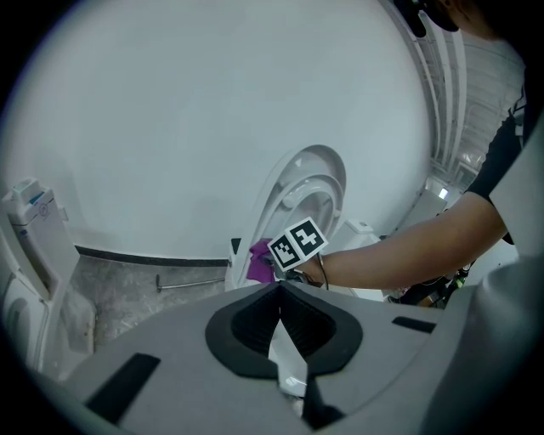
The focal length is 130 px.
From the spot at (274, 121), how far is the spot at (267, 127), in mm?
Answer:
45 millimeters
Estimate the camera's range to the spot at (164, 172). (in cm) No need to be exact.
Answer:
46 centimeters
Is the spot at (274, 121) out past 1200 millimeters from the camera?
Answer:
no
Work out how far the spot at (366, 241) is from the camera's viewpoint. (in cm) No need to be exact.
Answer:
159 centimeters
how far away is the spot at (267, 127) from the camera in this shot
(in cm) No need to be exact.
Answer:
55 centimeters
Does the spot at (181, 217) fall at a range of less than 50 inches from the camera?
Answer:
yes
